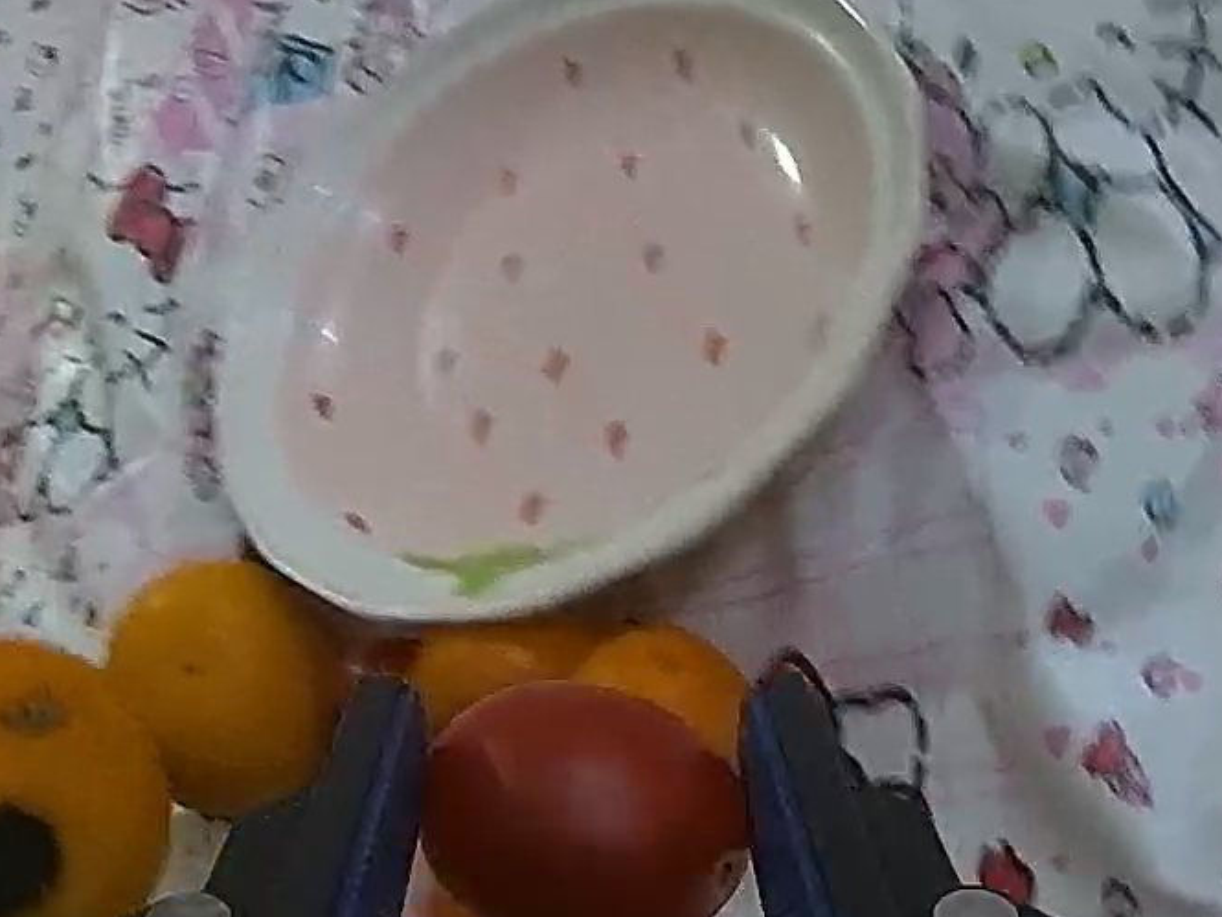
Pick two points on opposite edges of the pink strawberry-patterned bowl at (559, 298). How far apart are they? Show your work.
Real size ~ 19.5 cm
Opposite edges: (252, 538), (884, 40)
Size in the image = sqrt((884 - 252)**2 + (538 - 40)**2) = 805 px
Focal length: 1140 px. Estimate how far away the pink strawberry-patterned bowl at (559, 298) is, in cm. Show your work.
Depth = focal length * real size / size in the image = 1140 * 19.5 / 805 = 27.6 cm
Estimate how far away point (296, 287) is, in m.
0.327
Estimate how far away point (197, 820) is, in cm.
28.3
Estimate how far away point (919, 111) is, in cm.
23.3
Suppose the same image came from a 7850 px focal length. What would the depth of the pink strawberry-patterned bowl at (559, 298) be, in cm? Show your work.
Depth = focal length * real size / size in the image = 7850 * 19.5 / 805 = 190.2 cm
